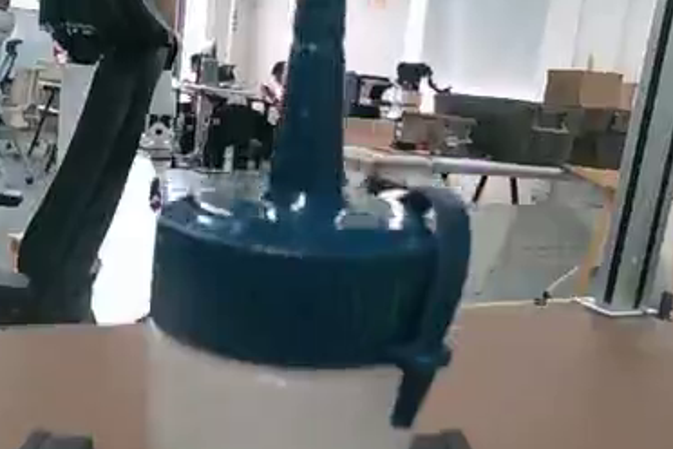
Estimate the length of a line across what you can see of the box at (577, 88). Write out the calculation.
Real span ≈ 28.7 cm
Endpoints: (547, 87), (621, 90)
Span in the image = √((621 − 547)² + (90 − 87)²) = 74 px
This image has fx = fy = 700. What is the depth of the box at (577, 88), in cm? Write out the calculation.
Distance from the camera = focal length × real span ÷ span in the image = 700 × 28.7 ÷ 74 = 271.5 cm
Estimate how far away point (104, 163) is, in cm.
92.4
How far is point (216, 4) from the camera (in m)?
6.19
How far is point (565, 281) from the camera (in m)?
3.18
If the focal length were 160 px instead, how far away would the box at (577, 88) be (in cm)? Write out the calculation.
Distance from the camera = focal length × real span ÷ span in the image = 160 × 28.7 ÷ 74 = 62.1 cm
